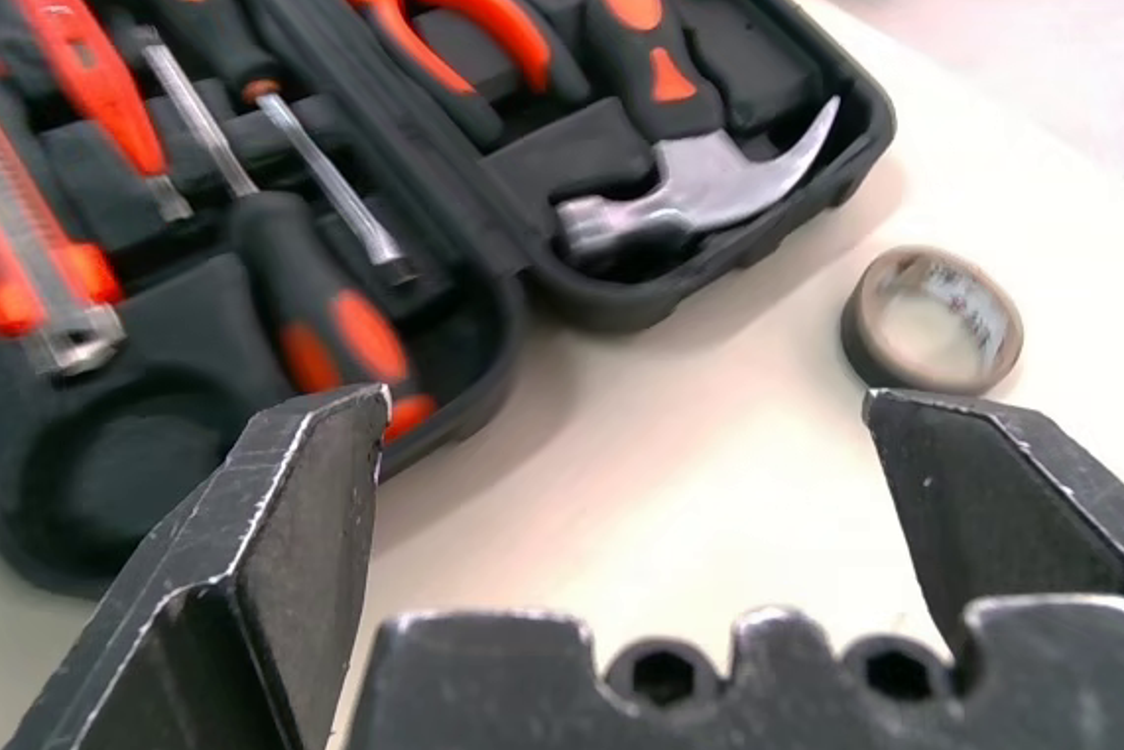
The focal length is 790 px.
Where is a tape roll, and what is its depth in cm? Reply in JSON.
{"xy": [926, 272], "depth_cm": 24.2}
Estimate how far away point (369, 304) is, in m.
0.216
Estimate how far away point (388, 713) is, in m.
0.045
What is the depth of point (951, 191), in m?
0.270
